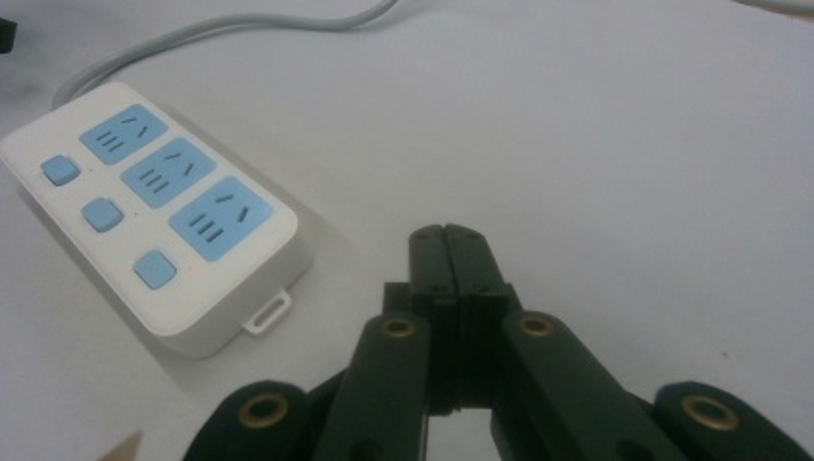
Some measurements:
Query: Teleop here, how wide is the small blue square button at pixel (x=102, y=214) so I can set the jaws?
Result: 1.2 centimeters.
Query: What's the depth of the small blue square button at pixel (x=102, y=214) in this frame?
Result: 17.7 centimeters.
